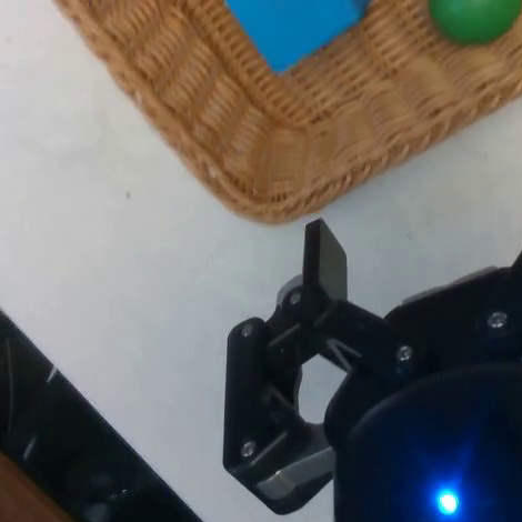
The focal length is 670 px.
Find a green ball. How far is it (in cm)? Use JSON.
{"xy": [477, 17], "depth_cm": 32.1}
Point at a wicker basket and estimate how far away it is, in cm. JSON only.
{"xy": [279, 146], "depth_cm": 39.0}
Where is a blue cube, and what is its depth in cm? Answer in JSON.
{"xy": [291, 24], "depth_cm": 30.8}
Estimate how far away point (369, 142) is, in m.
0.347
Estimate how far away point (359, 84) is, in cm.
37.5
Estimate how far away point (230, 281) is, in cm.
48.4
